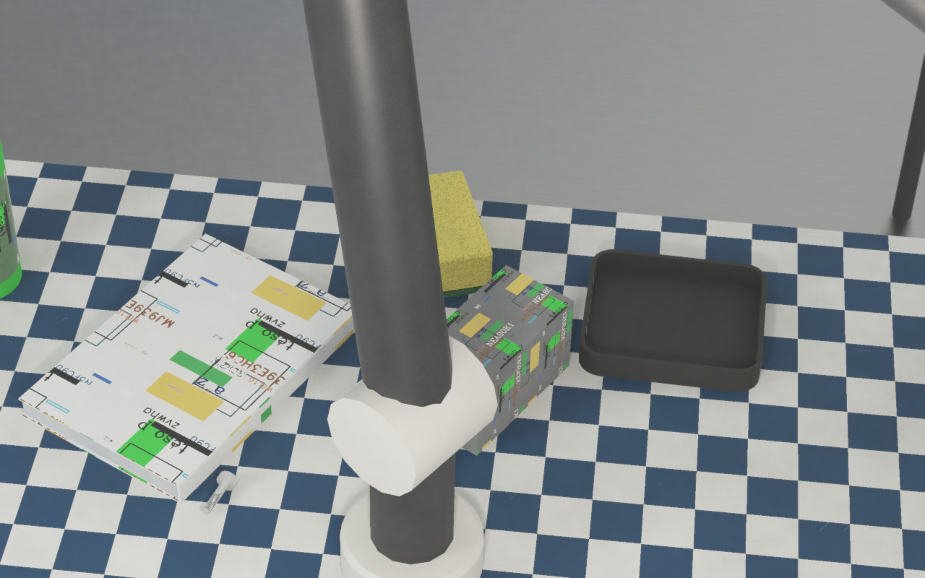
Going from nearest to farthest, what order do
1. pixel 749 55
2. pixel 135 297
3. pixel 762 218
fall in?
pixel 135 297
pixel 762 218
pixel 749 55

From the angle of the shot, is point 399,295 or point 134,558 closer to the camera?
point 399,295

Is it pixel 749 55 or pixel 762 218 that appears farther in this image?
pixel 749 55

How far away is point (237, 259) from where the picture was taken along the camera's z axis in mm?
1730

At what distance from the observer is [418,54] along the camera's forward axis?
137.22 inches

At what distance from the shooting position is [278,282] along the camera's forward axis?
67.44 inches

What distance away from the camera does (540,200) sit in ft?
10.631

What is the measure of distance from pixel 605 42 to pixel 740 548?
2044mm

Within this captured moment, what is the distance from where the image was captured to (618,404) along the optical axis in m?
1.651

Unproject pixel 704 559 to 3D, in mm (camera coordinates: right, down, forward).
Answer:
(168, 188, 1545)

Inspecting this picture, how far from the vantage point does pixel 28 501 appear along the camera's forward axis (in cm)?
157.2

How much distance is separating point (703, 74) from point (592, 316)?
5.928 feet

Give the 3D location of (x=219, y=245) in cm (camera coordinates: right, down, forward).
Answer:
(-19.0, -3.4, 174.2)

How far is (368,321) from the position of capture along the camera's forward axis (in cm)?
135.6

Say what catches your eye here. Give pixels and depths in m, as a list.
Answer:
- tray (674, 320): 1.713 m

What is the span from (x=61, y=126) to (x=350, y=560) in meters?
1.965

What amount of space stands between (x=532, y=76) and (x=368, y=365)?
2109mm

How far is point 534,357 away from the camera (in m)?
1.618
